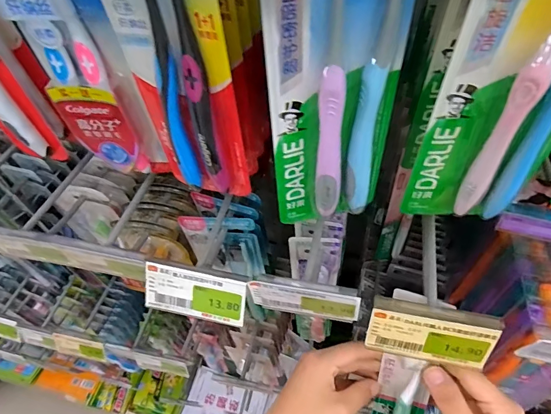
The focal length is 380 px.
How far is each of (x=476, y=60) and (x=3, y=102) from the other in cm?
30.5

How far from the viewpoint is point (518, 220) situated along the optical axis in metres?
0.29

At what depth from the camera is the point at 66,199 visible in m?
0.39

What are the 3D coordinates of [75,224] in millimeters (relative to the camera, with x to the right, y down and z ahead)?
(-213, 19, 406)

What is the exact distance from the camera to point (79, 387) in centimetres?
111.0

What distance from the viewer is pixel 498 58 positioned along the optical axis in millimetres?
167

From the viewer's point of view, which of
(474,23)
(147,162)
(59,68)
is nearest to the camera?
(474,23)

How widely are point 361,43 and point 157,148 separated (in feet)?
0.60

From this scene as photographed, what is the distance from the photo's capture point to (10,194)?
16.10 inches

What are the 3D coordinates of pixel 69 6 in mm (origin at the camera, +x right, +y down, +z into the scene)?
(-110, -107, 203)

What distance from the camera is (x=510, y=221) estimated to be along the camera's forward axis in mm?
287

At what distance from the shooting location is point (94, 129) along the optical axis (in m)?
0.26

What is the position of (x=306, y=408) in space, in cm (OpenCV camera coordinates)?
(2.4, 15.7, 29.7)

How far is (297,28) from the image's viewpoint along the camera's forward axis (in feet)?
0.55

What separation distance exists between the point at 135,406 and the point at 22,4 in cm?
113.0

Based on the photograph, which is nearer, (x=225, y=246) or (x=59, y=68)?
(x=59, y=68)

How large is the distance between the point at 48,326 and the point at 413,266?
1.930ft

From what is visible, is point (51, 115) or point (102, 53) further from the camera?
point (51, 115)

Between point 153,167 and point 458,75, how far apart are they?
225 millimetres

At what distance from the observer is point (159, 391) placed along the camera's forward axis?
1.09 metres

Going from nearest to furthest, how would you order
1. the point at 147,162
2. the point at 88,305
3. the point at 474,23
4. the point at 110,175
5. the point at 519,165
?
1. the point at 474,23
2. the point at 519,165
3. the point at 147,162
4. the point at 110,175
5. the point at 88,305

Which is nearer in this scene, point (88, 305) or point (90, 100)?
point (90, 100)

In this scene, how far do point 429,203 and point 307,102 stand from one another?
112 mm
